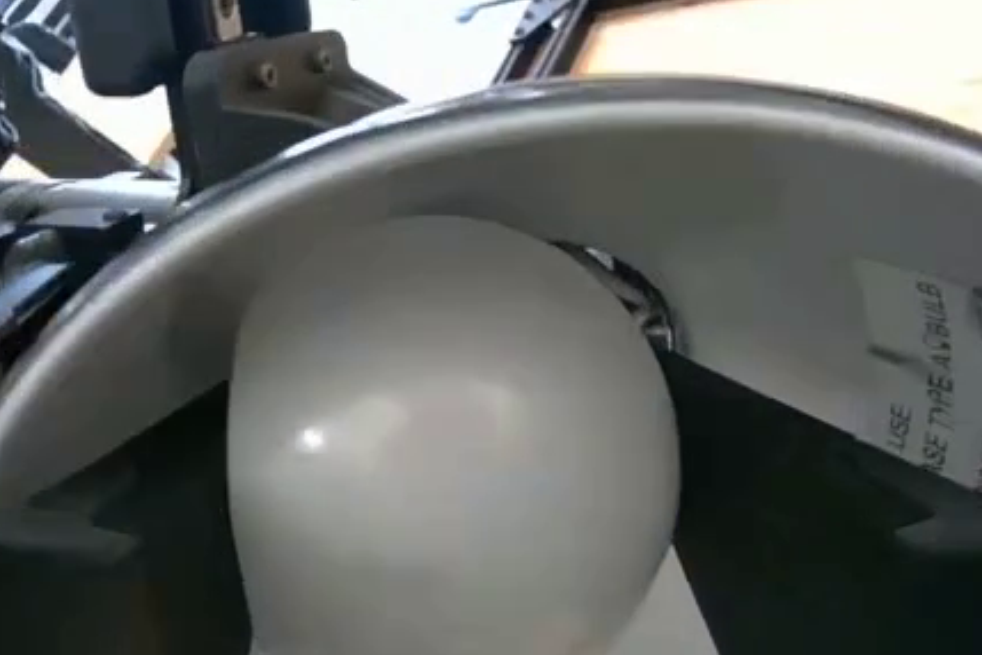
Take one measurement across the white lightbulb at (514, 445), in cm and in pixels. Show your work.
Real size ≈ 4.9 cm
Opposite edges: (230, 445), (676, 445)
Apparent size = 676 - 230 = 446 px
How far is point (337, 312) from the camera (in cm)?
8.1
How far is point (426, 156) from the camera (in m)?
0.074
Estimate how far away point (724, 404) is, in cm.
8.4
